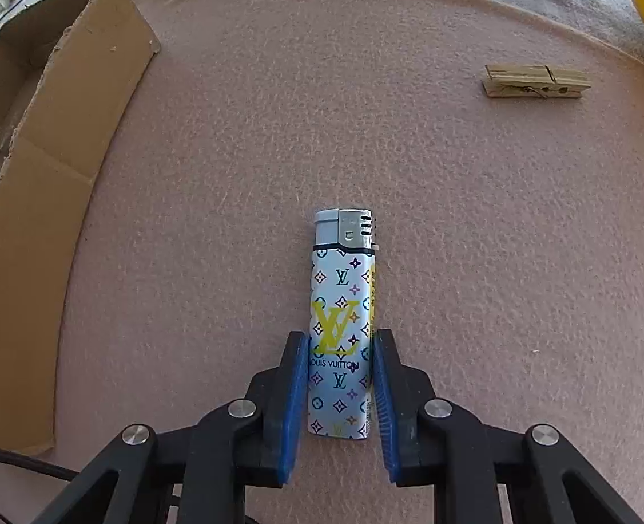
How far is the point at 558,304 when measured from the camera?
0.388 ft

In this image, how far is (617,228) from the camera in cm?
11.9

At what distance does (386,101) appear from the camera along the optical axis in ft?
0.474

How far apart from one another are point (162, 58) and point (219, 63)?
0.045 metres

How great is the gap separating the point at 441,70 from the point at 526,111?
0.149 ft

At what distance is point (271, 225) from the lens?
5.53 inches

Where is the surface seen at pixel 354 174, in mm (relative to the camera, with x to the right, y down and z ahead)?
(13, -35, 140)

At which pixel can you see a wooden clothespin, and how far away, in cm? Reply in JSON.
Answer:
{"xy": [538, 83], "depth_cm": 12.5}

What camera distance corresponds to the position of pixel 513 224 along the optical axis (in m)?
0.127

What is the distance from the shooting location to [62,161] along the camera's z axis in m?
0.127

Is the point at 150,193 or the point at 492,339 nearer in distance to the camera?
the point at 492,339

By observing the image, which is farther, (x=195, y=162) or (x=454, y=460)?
(x=195, y=162)

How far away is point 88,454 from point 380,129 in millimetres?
214

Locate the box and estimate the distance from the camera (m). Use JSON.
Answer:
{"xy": [52, 173], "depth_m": 0.123}

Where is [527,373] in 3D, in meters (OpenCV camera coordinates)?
(0.079, 0.044, 0.115)

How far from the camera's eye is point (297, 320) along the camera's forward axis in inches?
5.19

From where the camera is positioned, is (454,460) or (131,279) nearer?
(454,460)

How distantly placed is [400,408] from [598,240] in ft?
0.385

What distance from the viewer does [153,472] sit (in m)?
0.062

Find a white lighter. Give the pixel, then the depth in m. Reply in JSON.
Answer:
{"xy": [341, 311], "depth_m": 0.117}
